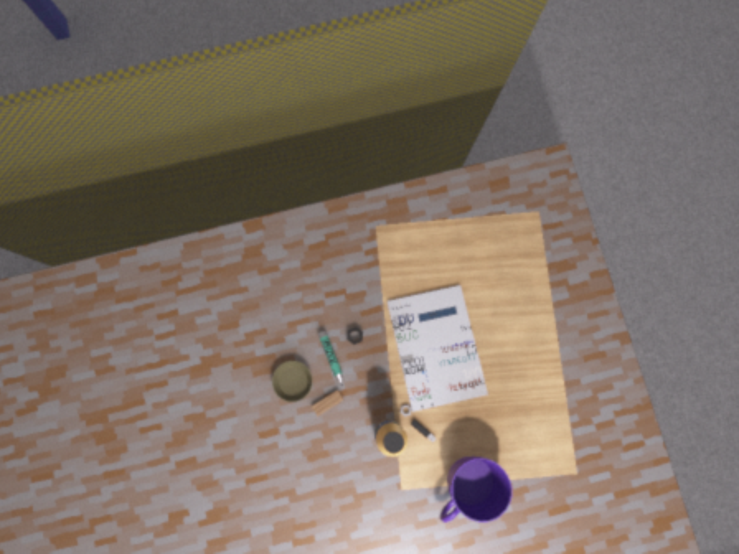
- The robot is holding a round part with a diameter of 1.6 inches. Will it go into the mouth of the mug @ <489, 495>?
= Yes.
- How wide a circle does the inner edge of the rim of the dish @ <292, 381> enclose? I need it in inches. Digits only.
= 2.4
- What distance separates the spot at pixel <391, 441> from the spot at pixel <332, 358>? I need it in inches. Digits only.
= 7.7
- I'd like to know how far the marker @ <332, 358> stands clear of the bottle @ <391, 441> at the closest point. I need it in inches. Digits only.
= 3.2
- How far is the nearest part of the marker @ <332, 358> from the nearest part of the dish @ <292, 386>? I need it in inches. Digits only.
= 1.3
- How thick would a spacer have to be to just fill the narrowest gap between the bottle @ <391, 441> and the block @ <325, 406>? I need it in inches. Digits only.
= 2.6
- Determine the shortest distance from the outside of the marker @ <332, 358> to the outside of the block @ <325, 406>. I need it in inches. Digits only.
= 0.4
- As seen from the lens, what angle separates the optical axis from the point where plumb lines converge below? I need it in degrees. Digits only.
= 9
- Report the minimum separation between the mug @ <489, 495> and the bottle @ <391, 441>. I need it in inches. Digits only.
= 3.2
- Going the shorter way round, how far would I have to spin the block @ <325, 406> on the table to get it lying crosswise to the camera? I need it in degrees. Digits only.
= 32
